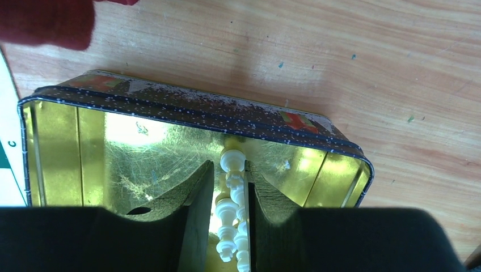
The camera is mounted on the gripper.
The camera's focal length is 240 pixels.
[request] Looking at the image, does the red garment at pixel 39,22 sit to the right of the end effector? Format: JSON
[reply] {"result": false}
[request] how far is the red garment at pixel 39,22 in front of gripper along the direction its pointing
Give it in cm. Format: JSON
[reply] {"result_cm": 5.2}
